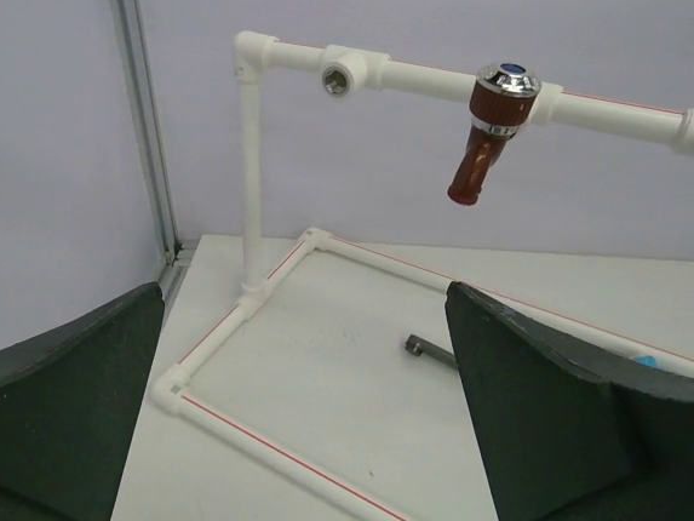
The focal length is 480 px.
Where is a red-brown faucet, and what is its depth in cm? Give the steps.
Pixel: (506, 90)
Edges: (455, 202), (516, 65)
Size in pixels = √((516 − 455)² + (202 − 65)²) = 150 px
Actual size ≈ 9.1 cm
Distance = focal length × actual size / size in pixels = 480 × 9.1 / 150 = 29.1 cm
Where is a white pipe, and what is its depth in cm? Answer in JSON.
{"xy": [313, 477], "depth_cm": 51.1}
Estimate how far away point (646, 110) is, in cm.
35.6
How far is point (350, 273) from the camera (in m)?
0.799
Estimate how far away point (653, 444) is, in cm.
6.1
